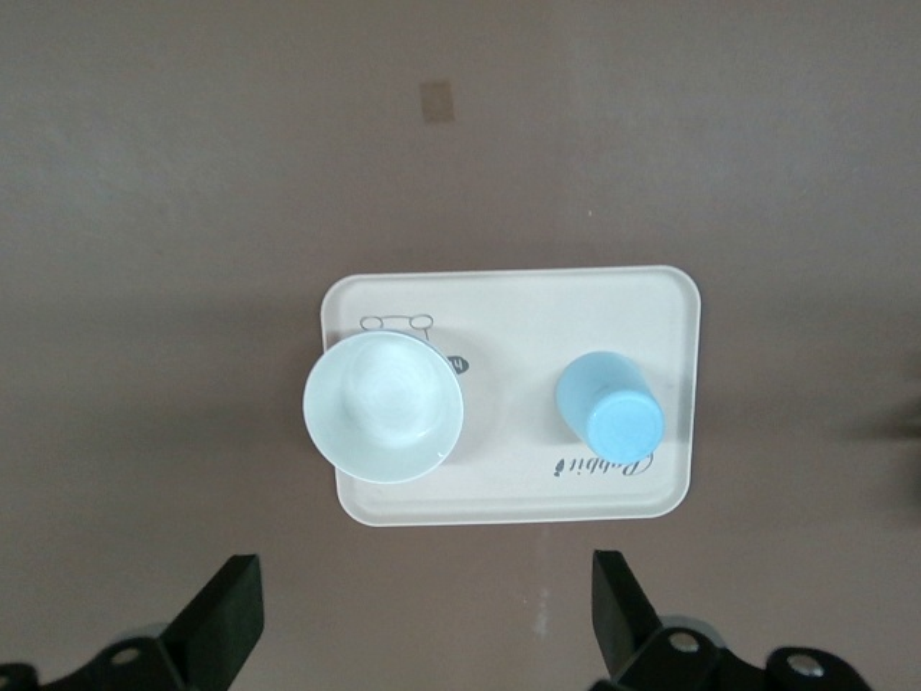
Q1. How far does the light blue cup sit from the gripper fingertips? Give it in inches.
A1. Around 9.8 in.

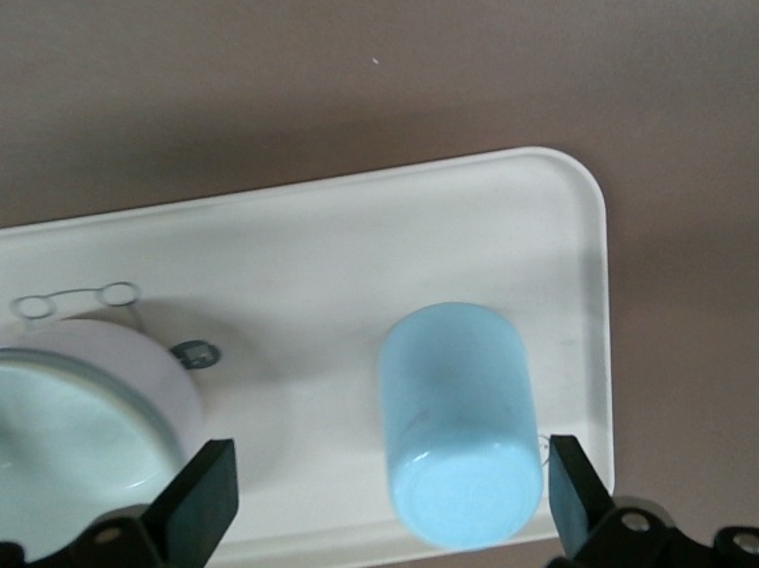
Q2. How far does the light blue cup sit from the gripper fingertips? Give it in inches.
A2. Around 1.2 in.

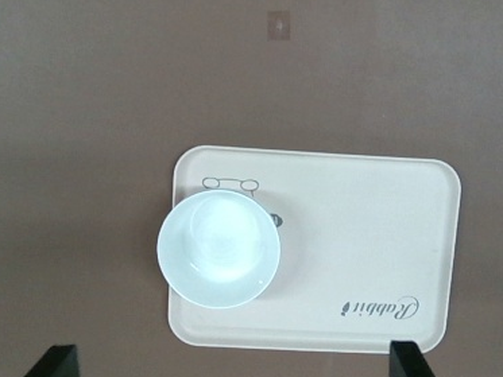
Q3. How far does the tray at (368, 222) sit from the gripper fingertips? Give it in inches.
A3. Around 16.5 in.

